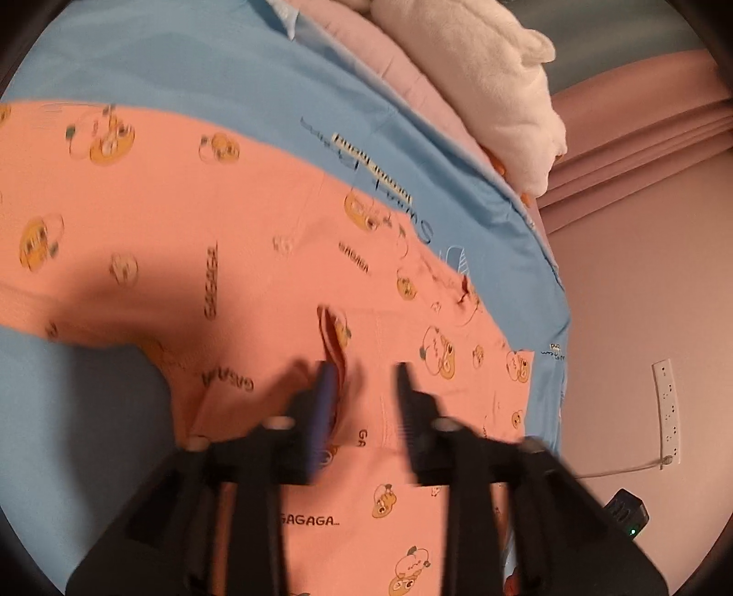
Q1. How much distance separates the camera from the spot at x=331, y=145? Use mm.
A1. around 209 millimeters

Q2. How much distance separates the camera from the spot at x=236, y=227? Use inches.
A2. around 4.9 inches

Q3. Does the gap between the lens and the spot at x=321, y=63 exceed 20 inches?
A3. nope

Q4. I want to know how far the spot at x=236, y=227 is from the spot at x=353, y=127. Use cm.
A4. around 18.5 centimeters

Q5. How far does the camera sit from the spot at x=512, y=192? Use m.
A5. around 0.374 meters

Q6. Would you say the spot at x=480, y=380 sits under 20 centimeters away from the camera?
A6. nope

